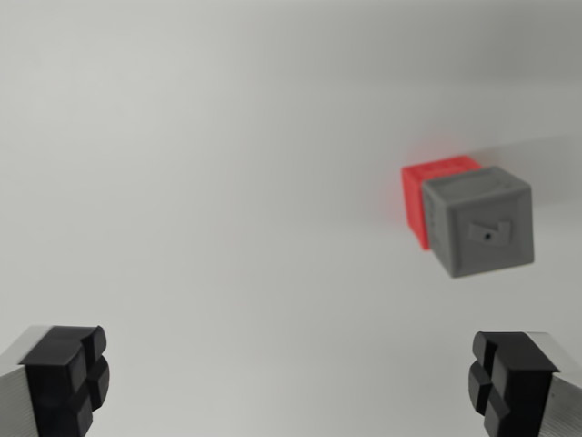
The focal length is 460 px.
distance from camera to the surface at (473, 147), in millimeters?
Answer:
About 386 mm
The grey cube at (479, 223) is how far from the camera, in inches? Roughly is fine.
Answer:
About 12 in
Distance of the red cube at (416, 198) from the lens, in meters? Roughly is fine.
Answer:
About 0.36 m
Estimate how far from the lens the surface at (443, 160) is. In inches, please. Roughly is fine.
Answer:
About 15 in
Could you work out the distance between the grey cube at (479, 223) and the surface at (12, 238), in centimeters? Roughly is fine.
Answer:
About 39 cm
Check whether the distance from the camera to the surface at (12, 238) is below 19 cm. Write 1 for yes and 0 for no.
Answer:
0
